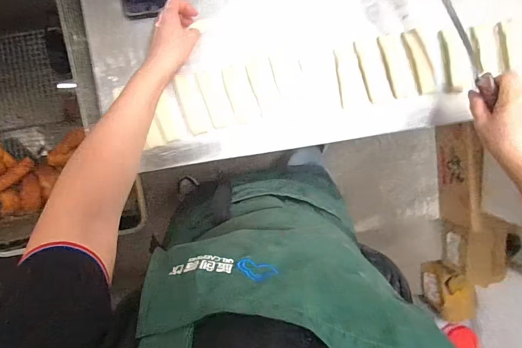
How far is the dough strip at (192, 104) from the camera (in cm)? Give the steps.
Edge pixels: (182, 74), (202, 133)
Real size ≈ 10.1 cm
Size in pixels = √((202 - 182)² + (133 - 74)²) = 62 px
Focal length ≈ 330 px
Depth = focal length · real size / size in pixels = 330 · 10.1 / 62 = 53.8 cm
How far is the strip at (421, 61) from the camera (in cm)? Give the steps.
Edge pixels: (409, 30), (430, 93)
Real size ≈ 10.9 cm
Size in pixels = √((430 - 409)² + (93 - 30)²) = 66 px
Depth = focal length · real size / size in pixels = 330 · 10.9 / 66 = 54.5 cm
